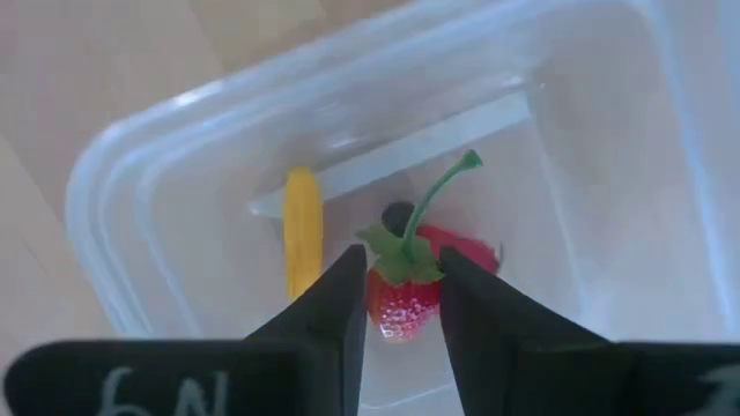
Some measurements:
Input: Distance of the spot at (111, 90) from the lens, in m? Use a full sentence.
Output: The camera sees the spot at (111, 90) at a depth of 0.149 metres.
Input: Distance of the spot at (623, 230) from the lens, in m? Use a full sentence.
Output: The camera sees the spot at (623, 230) at a depth of 0.162 metres.
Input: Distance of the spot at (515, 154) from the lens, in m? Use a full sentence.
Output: The camera sees the spot at (515, 154) at a depth of 0.156 metres.
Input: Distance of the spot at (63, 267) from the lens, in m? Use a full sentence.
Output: The camera sees the spot at (63, 267) at a depth of 0.162 metres.
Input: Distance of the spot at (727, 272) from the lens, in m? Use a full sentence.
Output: The camera sees the spot at (727, 272) at a depth of 0.165 metres.
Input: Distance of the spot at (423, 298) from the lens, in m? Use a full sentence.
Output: The camera sees the spot at (423, 298) at a depth of 0.111 metres.
